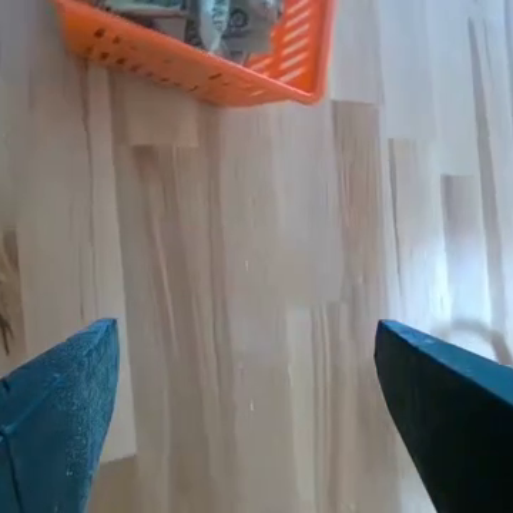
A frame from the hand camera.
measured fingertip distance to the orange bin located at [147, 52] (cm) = 12
